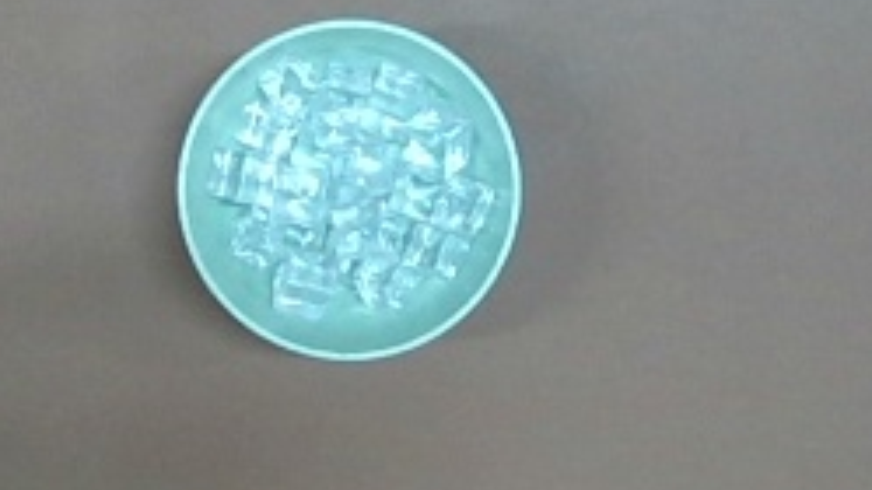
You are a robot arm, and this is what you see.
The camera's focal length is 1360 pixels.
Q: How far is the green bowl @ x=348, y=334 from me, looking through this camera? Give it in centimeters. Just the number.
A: 55.7
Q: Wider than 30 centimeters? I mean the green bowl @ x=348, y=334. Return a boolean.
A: false
